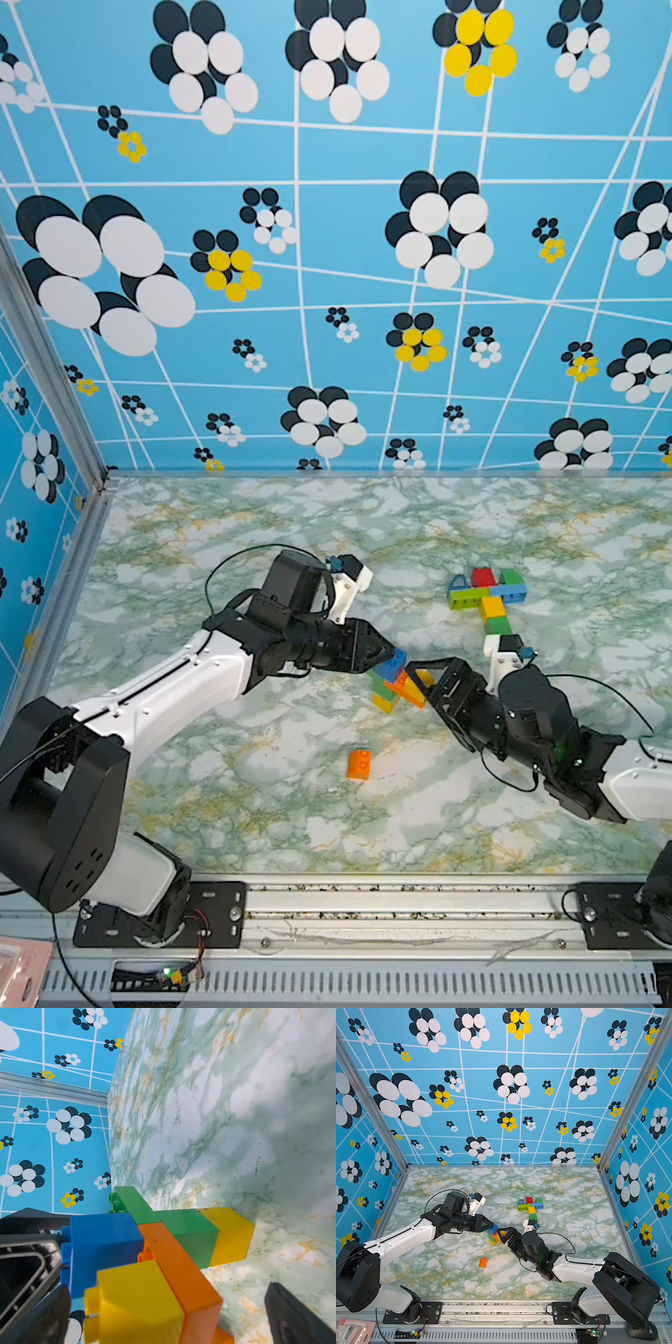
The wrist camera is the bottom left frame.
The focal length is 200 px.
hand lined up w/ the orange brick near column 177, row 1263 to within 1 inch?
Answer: Yes
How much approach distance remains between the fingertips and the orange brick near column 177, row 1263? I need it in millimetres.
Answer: 11 millimetres
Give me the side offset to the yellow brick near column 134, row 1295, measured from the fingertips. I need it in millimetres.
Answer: Left by 12 millimetres
